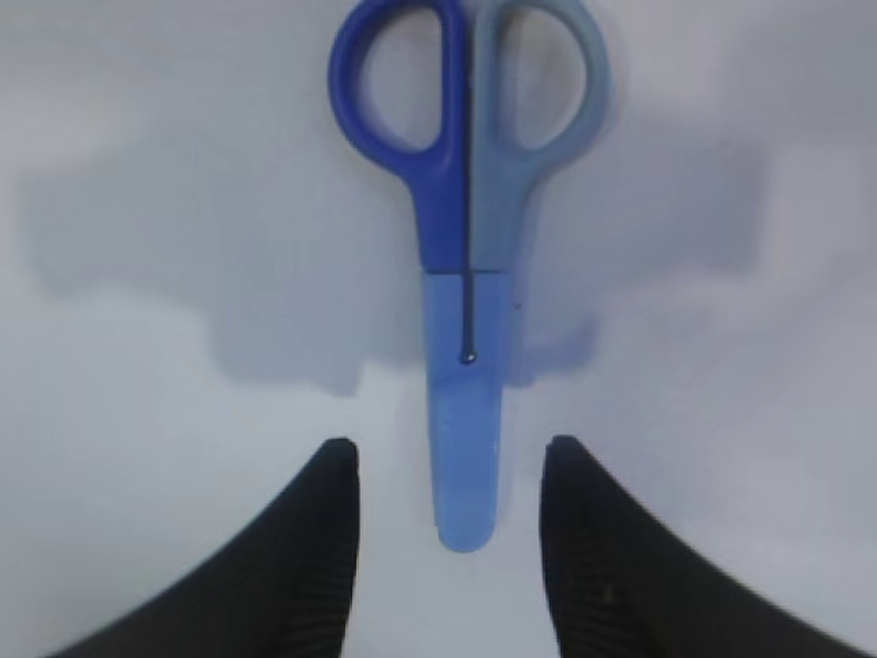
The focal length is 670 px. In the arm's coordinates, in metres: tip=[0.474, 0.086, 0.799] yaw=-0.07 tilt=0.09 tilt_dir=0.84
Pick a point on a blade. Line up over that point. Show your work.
Blade: pixel (463, 391)
Going straight down, the gripper lands at: (443, 413)
Offset right in the picture ~ 0.005 m
Offset up in the picture ~ 0.004 m
Picture right, in the arm's axes = (cos(yaw), sin(yaw)) = (cos(-0.07), sin(-0.07)) = (0.998, -0.070)
Picture up, in the arm's axes = (-sin(yaw), cos(yaw)) = (0.070, 0.998)
Move = offset right * picture right + offset up * picture up = 0.005 * (0.998, -0.070) + 0.004 * (0.070, 0.998) = (0.005, 0.004) m
Target = tip + move = (0.474, 0.086) + (0.005, 0.004) = (0.479, 0.090) m
Length of the move = sqrt(0.005**2 + 0.004**2) = 0.006 m
Lined up to begin with (within 0.02 m)? 0.006 < 0.02, so yes
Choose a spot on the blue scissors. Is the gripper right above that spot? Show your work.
Blue scissors: pixel (473, 178)
Going straight down, the gripper lands at: (443, 413)
Offset right in the picture ~ 0.005 m
Offset up in the picture ~ 0.051 m
Picture right, in the arm's axes = (cos(yaw), sin(yaw)) = (cos(-0.07), sin(-0.07)) = (0.998, -0.070)
Picture up, in the arm's axes = (-sin(yaw), cos(yaw)) = (0.070, 0.998)
Move = offset right * picture right + offset up * picture up = 0.005 * (0.998, -0.070) + 0.051 * (0.070, 0.998) = (0.009, 0.051) m
Target = tip + move = (0.474, 0.086) + (0.009, 0.051) = (0.483, 0.137) m
Length of the move = sqrt(0.009**2 + 0.051**2) = 0.052 m
Lined up (within 0.02 m)? 0.052 >= 0.02, so no
